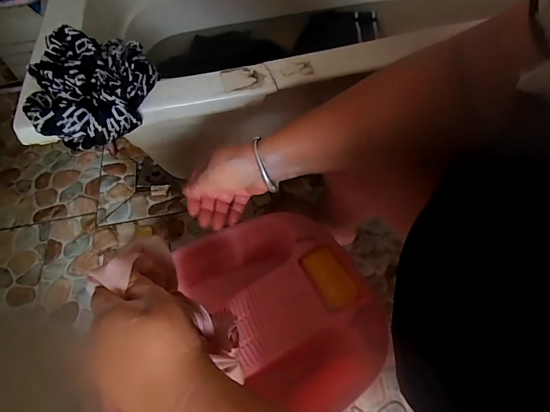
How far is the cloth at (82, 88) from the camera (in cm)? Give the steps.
Opposite edges: (27, 72), (157, 73)
Real size ≈ 18.7 cm
Apparent size = √((157 - 27)² + (73 - 72)²) = 130 px
Focal length ≈ 330 px
Distance = focal length × real size / apparent size = 330 × 18.7 / 130 = 47.5 cm
